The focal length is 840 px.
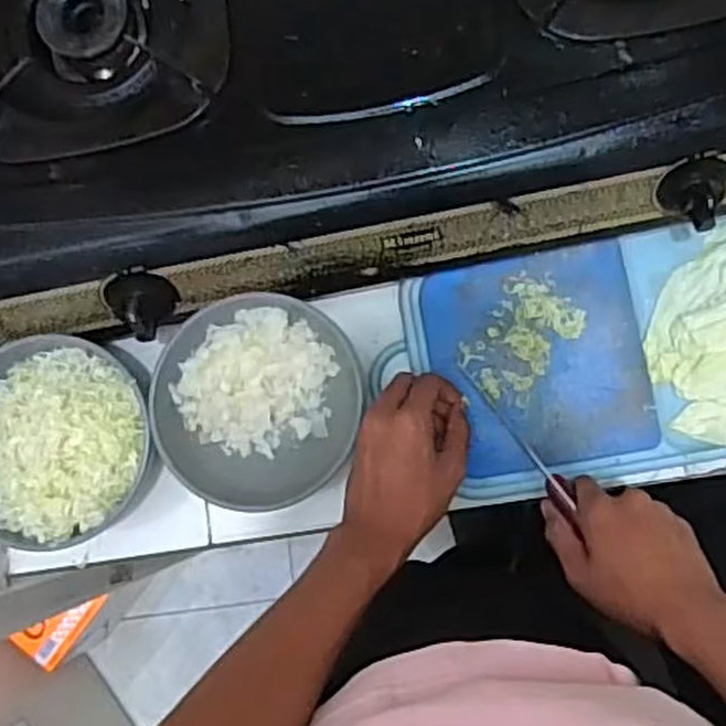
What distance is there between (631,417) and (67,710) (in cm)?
115.9

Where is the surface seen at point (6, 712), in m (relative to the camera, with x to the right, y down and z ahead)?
(-0.516, 0.504, 1.268)

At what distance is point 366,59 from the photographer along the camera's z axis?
0.604 metres

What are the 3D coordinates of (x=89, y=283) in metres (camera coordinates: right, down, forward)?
(-0.205, -0.061, 0.638)

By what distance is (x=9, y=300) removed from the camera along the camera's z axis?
0.647 metres

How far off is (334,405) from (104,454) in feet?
0.599

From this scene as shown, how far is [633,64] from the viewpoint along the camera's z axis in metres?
0.573

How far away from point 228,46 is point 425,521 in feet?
1.216

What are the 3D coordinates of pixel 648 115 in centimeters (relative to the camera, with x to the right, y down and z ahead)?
(20.2, -17.6, 57.5)

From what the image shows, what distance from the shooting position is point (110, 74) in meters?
0.652

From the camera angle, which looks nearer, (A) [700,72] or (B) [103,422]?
(A) [700,72]

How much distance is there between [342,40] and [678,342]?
349mm

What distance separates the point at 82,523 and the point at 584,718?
1.339 ft

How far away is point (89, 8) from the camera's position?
626 millimetres

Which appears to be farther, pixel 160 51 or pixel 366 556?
pixel 160 51

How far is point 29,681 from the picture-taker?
1331 millimetres

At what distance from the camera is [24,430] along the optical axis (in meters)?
0.665

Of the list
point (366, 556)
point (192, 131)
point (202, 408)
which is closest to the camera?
point (366, 556)

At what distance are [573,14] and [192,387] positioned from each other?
40.1 centimetres

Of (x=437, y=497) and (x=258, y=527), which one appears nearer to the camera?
(x=437, y=497)

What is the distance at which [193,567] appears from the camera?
5.106 feet

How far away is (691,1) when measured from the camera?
1.845 ft

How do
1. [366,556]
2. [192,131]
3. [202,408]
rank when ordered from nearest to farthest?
[366,556] → [192,131] → [202,408]
